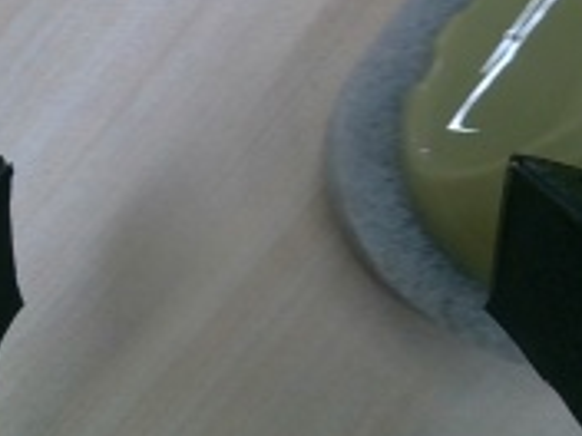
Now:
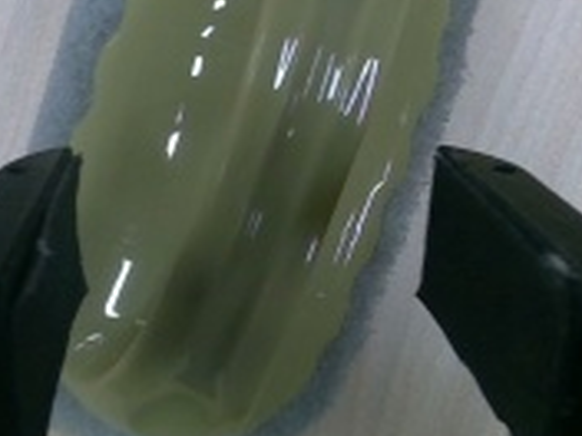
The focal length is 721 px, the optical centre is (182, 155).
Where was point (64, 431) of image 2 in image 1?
[331, 298]
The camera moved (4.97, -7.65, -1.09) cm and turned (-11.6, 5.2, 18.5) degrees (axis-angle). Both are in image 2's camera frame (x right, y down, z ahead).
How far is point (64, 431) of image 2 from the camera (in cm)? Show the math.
In image 1: (331, 298)
Lens distortion: small
With the camera's turn undone = (331, 298) rotated by (11.6, -5.2, -18.5) degrees = (277, 109)
Disparity in y = 109 − 431 = -322 px
Pixels from centre = 109 − 155 = -46 px
Depth = (focal length × move down − pixels from centre × move ahead) ÷ disparity = (721 × (-7.65) − (-46) × (-1.09)) ÷ (-322) = (-5515.65 − 50.14) ÷ (-322) = -5565.79 ÷ (-322) = 17.3 cm
